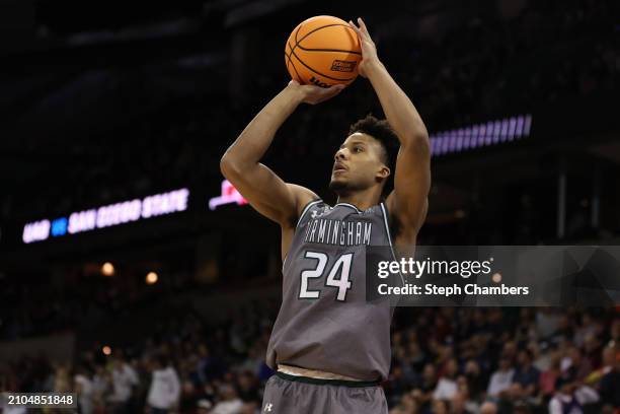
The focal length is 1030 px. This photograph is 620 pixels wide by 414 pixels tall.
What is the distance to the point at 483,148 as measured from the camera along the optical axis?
16.7m

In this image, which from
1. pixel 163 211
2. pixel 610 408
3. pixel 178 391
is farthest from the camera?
pixel 163 211

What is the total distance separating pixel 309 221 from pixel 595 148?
42.6ft

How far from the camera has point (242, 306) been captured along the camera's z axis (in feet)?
69.3

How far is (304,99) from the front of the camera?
4543 mm

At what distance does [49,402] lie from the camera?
11375 mm

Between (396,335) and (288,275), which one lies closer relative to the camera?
(288,275)

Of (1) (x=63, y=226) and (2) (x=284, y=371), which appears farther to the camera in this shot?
(1) (x=63, y=226)

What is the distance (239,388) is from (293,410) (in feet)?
31.9

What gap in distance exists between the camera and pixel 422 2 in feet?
80.6

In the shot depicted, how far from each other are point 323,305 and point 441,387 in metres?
7.81

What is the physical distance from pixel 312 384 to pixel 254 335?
13871 mm

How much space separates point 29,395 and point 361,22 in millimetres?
8799

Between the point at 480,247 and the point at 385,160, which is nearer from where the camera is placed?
the point at 385,160

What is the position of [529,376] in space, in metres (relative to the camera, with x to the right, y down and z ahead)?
(2.38, 1.84, 11.19)

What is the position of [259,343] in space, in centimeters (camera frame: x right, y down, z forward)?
(-78, 211, 1602)

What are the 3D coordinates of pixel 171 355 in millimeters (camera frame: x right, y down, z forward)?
(-2355, 2528, 17578)

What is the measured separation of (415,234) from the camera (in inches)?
172

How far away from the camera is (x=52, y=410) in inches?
495

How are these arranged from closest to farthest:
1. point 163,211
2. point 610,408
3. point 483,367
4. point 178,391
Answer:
point 610,408 → point 483,367 → point 178,391 → point 163,211

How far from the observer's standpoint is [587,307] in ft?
41.9

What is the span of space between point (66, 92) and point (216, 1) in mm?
7272

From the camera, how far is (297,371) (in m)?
4.27
